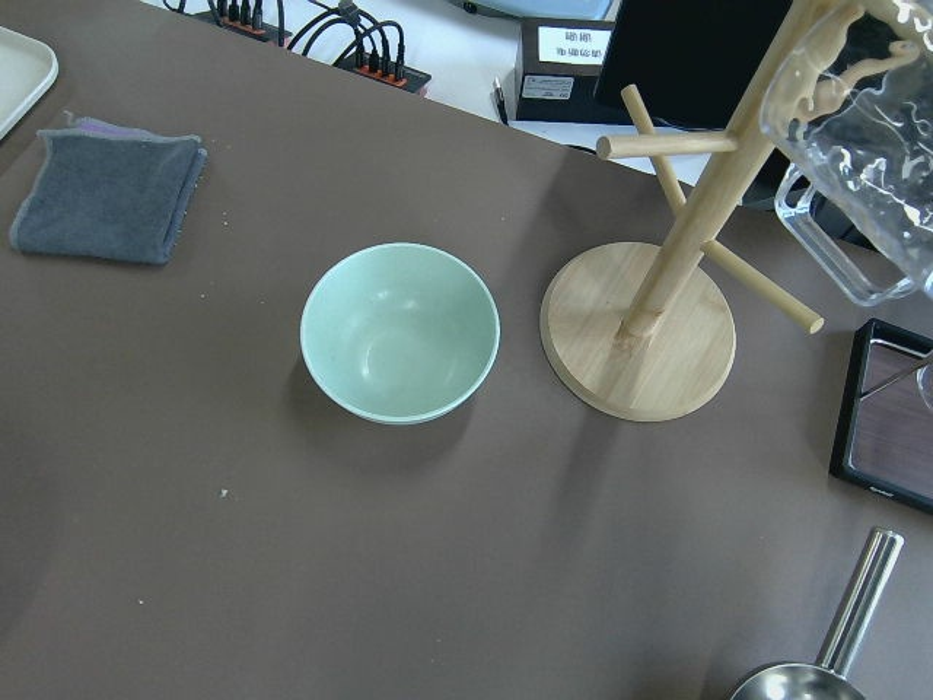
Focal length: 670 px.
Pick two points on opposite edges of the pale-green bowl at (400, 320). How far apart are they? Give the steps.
True span ≈ 13.4 cm
Edges: (301, 333), (499, 333)
Span in the image = 499 - 301 = 198 px
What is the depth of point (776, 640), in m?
0.439
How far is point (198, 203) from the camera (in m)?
0.558
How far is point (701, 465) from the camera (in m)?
0.485
